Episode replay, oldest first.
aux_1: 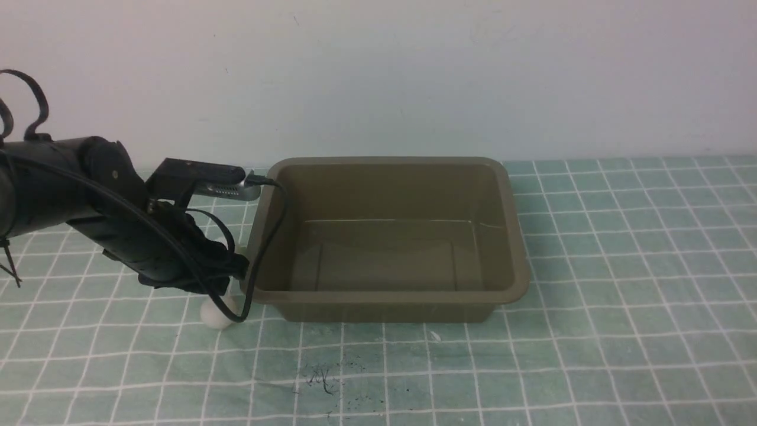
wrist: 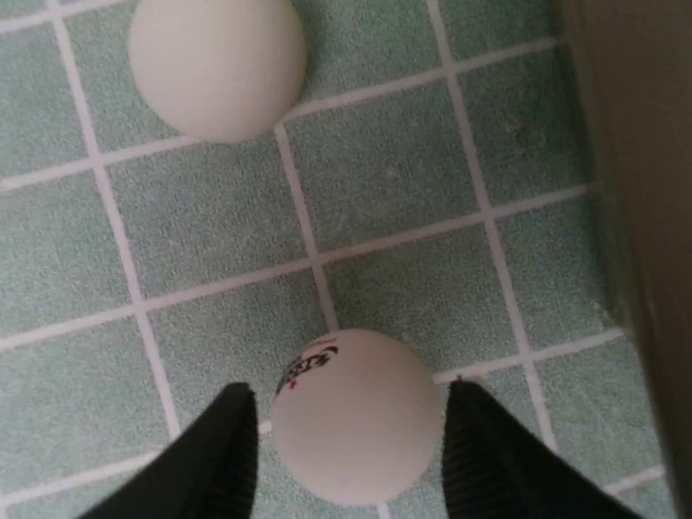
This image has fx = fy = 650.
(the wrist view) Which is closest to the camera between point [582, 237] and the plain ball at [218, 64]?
plain ball at [218, 64]
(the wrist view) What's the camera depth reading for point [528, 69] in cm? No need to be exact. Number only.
18
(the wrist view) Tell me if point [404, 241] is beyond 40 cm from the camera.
no
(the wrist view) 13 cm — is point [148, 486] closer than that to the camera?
yes
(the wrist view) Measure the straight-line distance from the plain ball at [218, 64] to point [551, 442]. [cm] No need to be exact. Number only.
13
